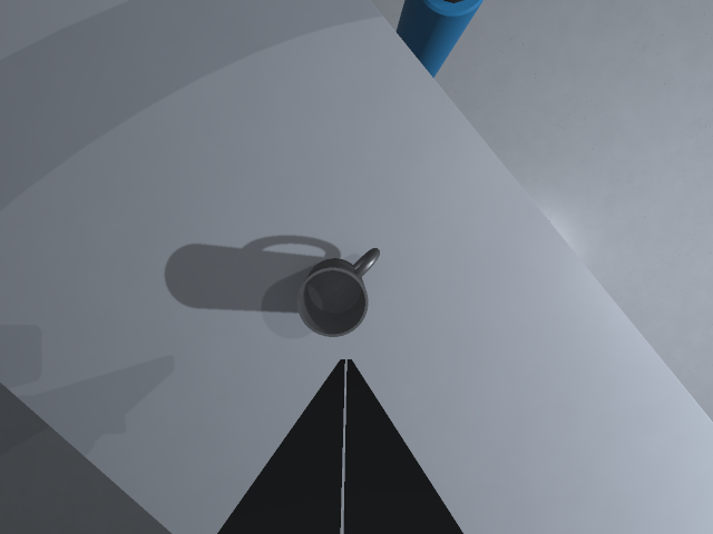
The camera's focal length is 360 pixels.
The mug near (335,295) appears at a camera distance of 0.469 m.
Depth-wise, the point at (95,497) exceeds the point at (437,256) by 0.749 m.
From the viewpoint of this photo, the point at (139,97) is 0.434 m away.
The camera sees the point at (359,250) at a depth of 0.467 m.
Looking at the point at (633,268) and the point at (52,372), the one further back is the point at (633,268).
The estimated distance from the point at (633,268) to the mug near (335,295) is 1.171 m.
